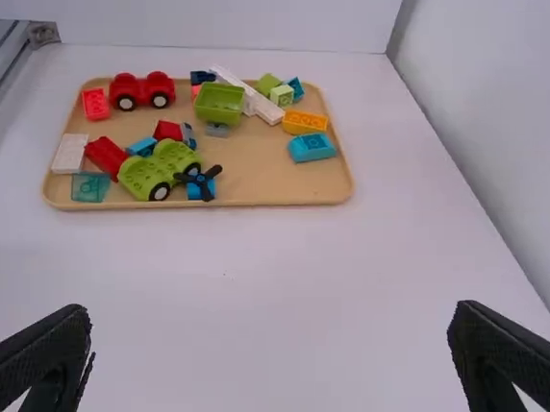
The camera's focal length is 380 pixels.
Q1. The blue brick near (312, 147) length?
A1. 62 mm

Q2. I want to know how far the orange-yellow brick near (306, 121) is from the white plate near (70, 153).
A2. 318 mm

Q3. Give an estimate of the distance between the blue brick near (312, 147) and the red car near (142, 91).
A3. 265 mm

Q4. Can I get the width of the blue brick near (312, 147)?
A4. 41 mm

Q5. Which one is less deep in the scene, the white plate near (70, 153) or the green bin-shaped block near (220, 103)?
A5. the white plate

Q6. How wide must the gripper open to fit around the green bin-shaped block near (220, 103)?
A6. 70 mm

